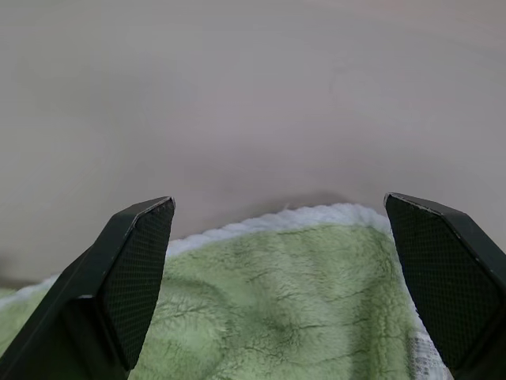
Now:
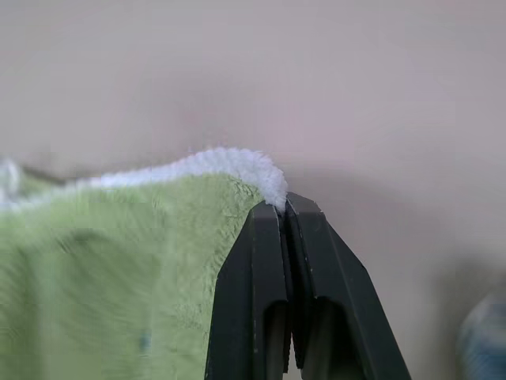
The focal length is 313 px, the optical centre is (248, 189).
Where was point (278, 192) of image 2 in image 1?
moved
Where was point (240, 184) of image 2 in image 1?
moved
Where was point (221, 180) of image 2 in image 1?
moved
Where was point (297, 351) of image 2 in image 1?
on the gripper
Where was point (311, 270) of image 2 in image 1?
on the gripper
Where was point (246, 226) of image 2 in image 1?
on the gripper
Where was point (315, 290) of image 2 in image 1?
on the gripper
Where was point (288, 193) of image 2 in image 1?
moved
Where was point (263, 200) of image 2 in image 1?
moved
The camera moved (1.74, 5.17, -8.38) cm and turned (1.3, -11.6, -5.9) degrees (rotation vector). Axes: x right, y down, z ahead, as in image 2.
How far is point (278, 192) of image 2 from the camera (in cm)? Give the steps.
In image 1: it moved, so can't triangulate
Depth by eye ≈ 9.2 cm
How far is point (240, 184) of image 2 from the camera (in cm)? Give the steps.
In image 1: it moved, so can't triangulate
Depth by eye ≈ 9.8 cm
